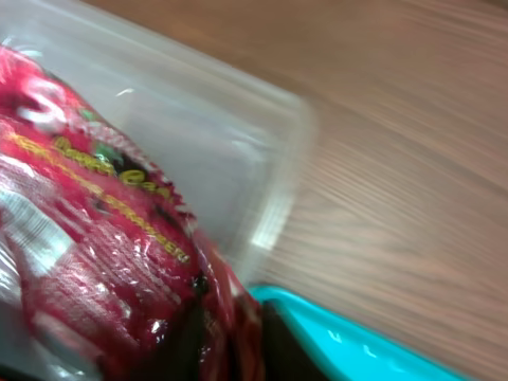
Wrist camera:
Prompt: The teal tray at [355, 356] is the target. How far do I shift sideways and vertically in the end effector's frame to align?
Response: 0.108 metres to the right and 0.190 metres down

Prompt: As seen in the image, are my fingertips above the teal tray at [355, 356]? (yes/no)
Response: yes

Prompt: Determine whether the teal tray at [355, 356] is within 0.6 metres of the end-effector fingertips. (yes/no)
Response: yes

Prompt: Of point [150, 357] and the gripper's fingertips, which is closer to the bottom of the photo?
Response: point [150, 357]

